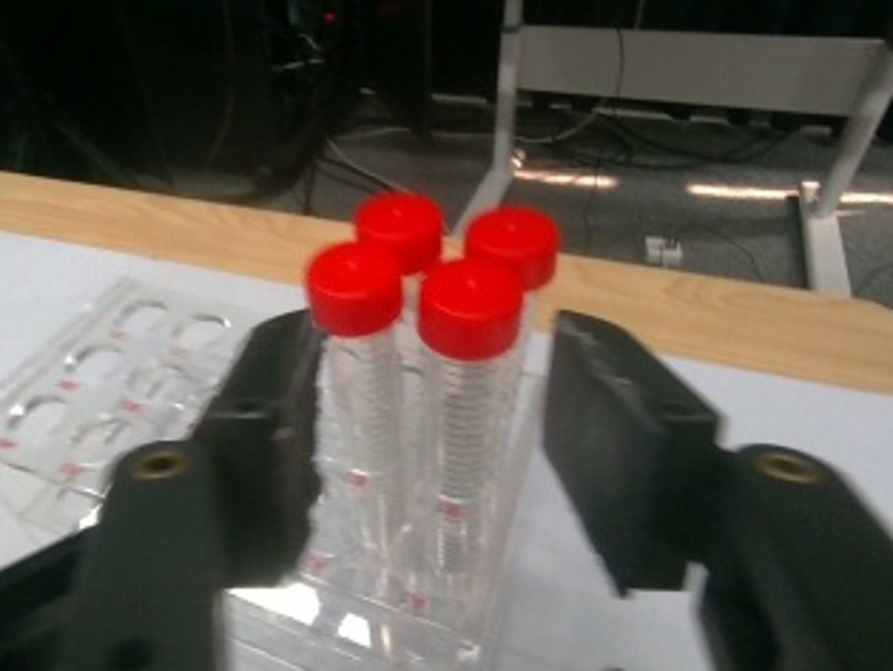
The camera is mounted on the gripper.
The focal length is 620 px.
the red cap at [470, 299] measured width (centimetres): 1.9
